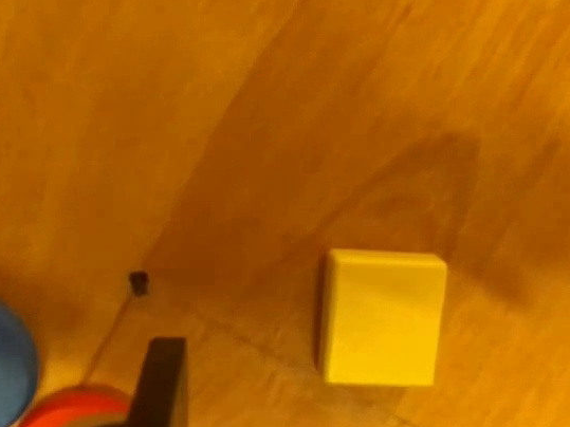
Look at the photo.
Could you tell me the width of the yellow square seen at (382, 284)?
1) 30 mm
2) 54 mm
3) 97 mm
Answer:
1) 30 mm
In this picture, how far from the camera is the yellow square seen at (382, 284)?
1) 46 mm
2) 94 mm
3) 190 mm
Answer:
3) 190 mm
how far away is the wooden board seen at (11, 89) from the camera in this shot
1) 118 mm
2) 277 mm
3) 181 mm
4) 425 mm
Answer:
3) 181 mm
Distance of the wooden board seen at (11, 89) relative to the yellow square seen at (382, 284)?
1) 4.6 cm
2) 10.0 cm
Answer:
2) 10.0 cm
